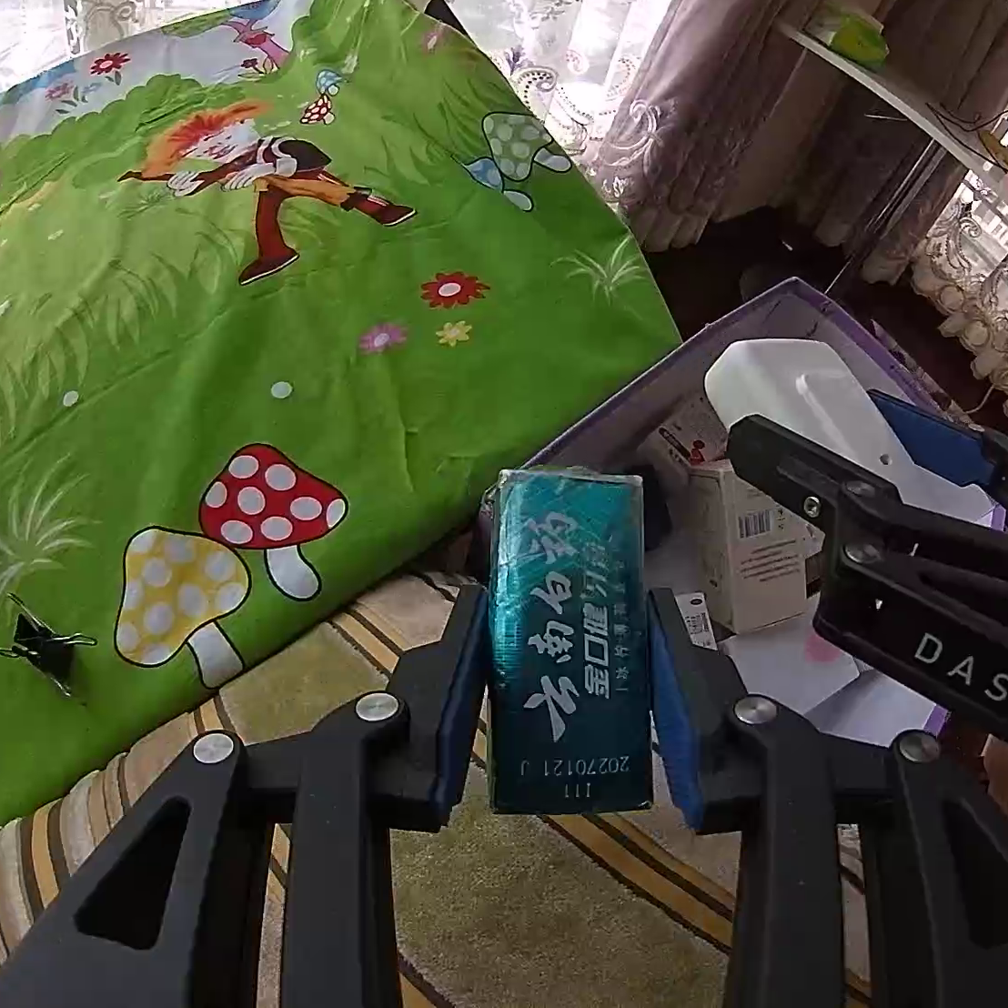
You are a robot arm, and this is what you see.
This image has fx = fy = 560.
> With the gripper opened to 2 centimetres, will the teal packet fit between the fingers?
nope
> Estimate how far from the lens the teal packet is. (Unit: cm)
10.4
